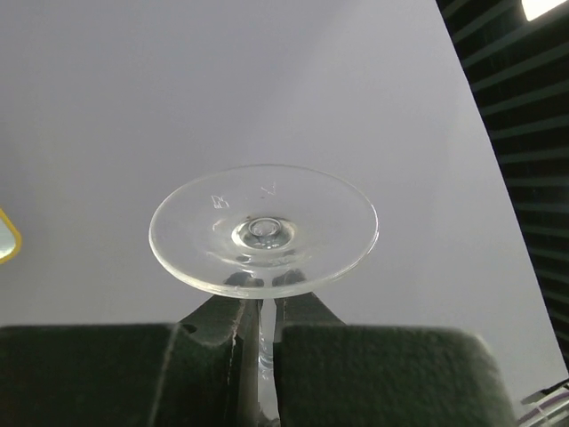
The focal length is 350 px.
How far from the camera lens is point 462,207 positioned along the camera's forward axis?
21.67 inches

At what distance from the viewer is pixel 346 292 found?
0.541 metres

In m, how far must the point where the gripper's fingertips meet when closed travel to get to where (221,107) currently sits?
0.411

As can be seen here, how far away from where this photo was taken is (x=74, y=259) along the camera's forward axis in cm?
50.6

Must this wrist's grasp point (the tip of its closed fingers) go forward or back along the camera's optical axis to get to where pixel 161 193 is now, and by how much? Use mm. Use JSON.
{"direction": "forward", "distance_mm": 367}

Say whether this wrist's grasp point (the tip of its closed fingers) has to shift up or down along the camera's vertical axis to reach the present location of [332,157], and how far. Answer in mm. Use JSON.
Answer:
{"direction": "up", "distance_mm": 110}

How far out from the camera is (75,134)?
497 millimetres

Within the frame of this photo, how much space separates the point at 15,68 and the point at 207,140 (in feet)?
0.919

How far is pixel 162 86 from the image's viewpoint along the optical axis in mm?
502

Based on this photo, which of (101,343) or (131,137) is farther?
(131,137)

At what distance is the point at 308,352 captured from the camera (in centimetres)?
3.2

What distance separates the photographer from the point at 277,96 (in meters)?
0.514

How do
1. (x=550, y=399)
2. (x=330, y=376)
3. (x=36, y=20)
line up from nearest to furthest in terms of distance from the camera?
(x=330, y=376) → (x=36, y=20) → (x=550, y=399)

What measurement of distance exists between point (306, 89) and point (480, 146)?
0.952 feet

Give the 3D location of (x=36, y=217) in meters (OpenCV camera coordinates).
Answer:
(-0.359, 0.000, 0.494)

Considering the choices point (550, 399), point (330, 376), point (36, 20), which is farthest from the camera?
point (550, 399)

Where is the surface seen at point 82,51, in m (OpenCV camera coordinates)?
(-0.293, -0.238, 0.492)

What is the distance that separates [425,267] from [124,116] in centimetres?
51.3

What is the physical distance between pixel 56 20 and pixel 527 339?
885mm

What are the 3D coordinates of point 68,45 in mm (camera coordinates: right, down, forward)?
(-311, -244, 489)

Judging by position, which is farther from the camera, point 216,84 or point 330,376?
point 216,84

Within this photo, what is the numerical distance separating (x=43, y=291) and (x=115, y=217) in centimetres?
14.7

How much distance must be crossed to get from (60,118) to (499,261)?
2.327ft

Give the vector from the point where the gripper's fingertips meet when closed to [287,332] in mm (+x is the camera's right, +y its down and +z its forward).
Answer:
(7, -8, -115)

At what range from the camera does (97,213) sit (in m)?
0.508

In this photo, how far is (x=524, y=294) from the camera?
57.8 centimetres

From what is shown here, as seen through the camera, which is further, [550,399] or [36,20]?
[550,399]
